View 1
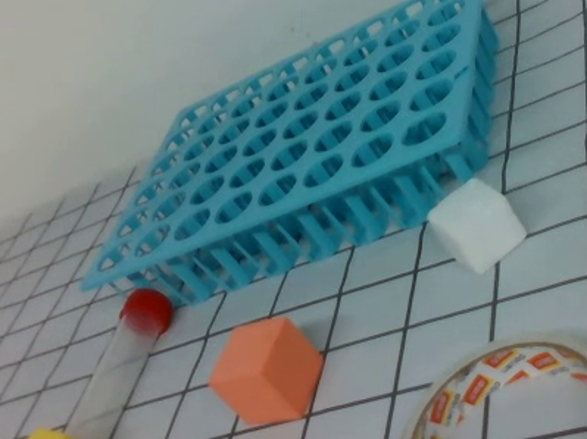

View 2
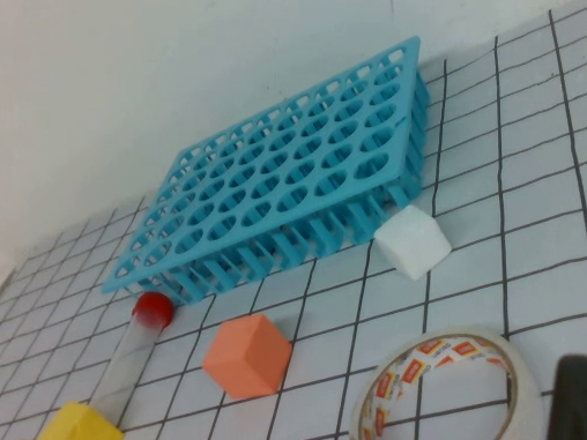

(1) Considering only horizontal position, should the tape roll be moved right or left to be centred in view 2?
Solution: Left
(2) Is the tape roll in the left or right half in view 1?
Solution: Right
